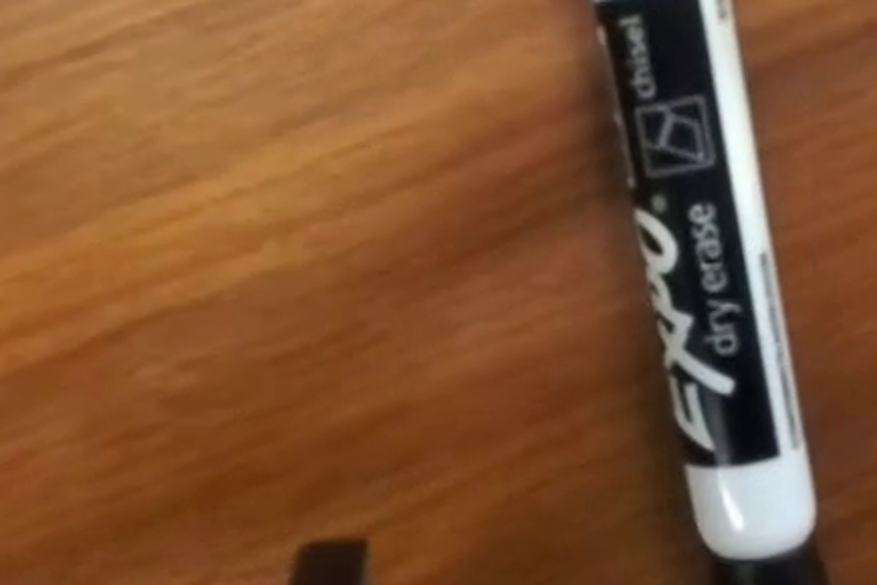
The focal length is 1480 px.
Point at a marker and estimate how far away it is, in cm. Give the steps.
Position in the image: (708, 255)
Endpoints: (651, 308), (778, 287)
Span in the image = √((778 - 651)² + (308 - 287)²) = 129 px
Physical span ≈ 1.7 cm
Distance from the camera = focal length × physical span / span in the image = 1480 × 1.7 / 129 = 19.5 cm
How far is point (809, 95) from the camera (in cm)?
19.9
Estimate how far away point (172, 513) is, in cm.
21.1
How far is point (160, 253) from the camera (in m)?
0.20
